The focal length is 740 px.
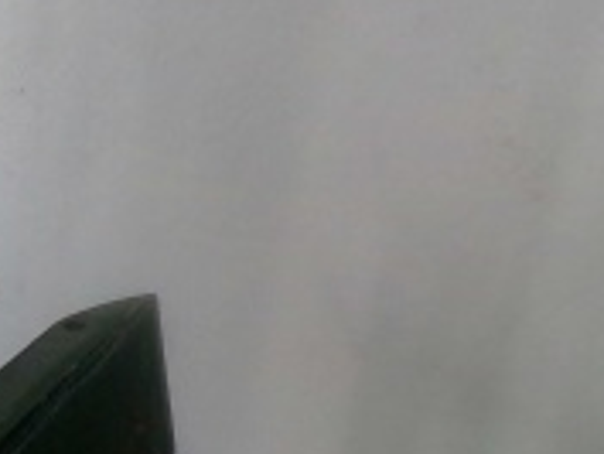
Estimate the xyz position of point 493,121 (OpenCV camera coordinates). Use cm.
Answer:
(5.1, -2.8, 19.3)

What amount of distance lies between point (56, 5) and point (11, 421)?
0.16 m

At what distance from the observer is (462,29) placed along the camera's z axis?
190 millimetres

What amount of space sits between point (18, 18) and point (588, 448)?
0.20 m

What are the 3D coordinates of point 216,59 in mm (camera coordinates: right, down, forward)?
(-21, -43, 202)

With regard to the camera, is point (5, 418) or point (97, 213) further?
point (97, 213)

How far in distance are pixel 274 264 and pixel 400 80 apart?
61 millimetres

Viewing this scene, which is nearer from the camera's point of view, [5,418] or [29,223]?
[5,418]

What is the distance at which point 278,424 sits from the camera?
21.9cm

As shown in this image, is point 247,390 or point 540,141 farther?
point 247,390

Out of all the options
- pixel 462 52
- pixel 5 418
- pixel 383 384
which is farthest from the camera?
pixel 383 384

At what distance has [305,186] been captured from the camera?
0.20m

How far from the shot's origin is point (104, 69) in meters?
0.21

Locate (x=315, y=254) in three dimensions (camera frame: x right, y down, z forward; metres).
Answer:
(0.004, 0.008, 0.208)

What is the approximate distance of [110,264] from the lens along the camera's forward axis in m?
0.22

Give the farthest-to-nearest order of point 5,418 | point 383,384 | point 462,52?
1. point 383,384
2. point 462,52
3. point 5,418

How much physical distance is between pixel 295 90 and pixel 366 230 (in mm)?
42

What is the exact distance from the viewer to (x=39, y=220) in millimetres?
218

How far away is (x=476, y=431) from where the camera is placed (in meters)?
0.21

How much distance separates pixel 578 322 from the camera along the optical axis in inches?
7.85

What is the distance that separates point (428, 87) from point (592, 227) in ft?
0.19

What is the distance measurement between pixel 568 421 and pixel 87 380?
16.7 cm

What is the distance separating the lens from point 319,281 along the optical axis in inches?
8.22
